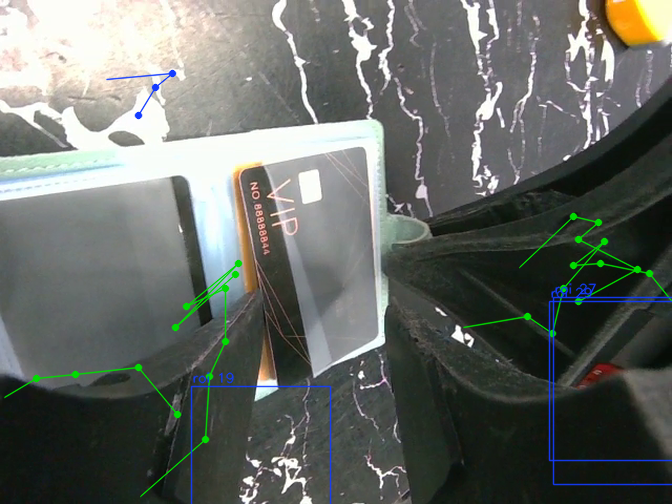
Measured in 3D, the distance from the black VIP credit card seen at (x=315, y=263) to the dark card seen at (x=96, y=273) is 7.3 centimeters.
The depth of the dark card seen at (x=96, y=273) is 11.8 centimeters.
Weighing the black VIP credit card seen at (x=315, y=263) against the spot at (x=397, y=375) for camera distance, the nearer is the spot at (x=397, y=375).
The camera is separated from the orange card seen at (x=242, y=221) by 13.9 centimeters.
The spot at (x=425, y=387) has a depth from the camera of 8.5 centimeters.
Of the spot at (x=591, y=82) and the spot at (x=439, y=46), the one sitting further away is the spot at (x=591, y=82).
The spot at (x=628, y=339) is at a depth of 11.9 centimeters.
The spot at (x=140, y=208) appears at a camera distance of 12.2 centimeters.
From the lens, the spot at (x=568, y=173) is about 13.6 centimeters away.
